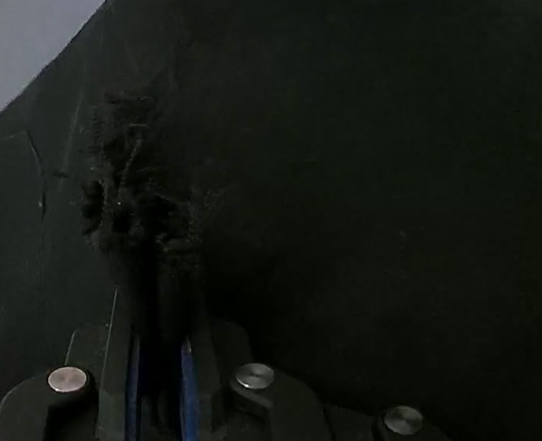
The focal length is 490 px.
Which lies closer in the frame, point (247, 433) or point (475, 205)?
point (247, 433)

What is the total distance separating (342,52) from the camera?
134mm

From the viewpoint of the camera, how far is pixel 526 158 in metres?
0.100

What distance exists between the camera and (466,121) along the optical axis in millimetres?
110

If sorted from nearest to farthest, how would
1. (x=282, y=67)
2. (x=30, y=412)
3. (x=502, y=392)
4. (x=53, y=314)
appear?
(x=30, y=412) → (x=502, y=392) → (x=282, y=67) → (x=53, y=314)

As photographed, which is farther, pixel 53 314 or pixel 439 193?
pixel 53 314

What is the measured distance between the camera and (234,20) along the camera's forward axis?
0.159 metres

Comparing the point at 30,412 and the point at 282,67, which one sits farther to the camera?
the point at 282,67

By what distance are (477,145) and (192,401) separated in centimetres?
8.4

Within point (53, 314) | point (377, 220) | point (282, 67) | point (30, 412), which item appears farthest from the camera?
point (53, 314)

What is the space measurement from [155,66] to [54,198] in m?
0.087

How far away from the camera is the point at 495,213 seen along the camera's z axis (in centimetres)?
10.3

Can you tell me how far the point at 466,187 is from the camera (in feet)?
0.354

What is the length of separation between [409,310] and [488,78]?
0.191ft

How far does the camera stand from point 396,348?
0.358 ft

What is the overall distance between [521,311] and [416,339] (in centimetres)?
2.5

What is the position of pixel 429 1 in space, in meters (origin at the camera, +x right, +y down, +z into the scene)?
(0.047, -0.058, 0.120)

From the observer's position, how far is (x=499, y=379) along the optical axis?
0.096m

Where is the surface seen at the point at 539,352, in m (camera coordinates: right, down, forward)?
(0.061, 0.030, 0.093)

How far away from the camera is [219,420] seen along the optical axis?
0.080 metres

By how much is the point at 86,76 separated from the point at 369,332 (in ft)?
0.608

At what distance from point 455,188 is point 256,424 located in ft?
0.224

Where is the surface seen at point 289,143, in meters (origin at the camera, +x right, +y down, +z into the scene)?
(0.006, -0.022, 0.137)
